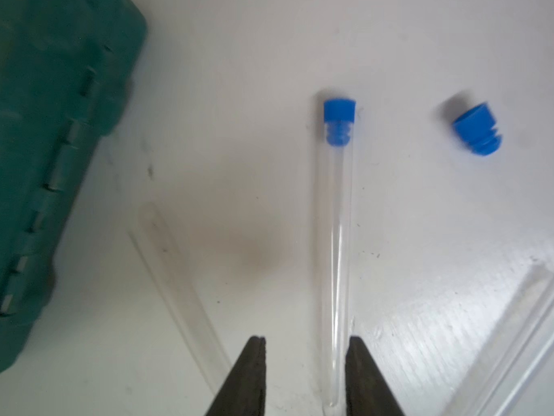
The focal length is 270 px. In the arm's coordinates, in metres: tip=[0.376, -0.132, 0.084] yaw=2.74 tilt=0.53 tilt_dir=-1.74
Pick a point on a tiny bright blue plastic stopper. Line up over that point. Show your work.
Tiny bright blue plastic stopper: pixel (339, 119)
Going straight down, the gripper lands at: (319, 299)
Offset right in the image ≈ 0.013 m
Offset up in the image ≈ 0.088 m
Image right, in the arm's axes = (cos(yaw), sin(yaw)) = (cos(2.74), sin(2.74)) = (-0.920, 0.391)
Image up, in the arm's axes = (-sin(yaw), cos(yaw)) = (-0.391, -0.920)
Move = offset right · image right + offset up · image up = 0.013 · (-0.920, 0.391) + 0.088 · (-0.391, -0.920) = (-0.046, -0.076) m
Target = tip + move = (0.376, -0.132) + (-0.046, -0.076) = (0.330, -0.208) m
Length of the move = √((-0.046)² + (-0.076)²) = 0.089 m
Lined up already (within 0.02 m)? 0.089 ≥ 0.02, so no
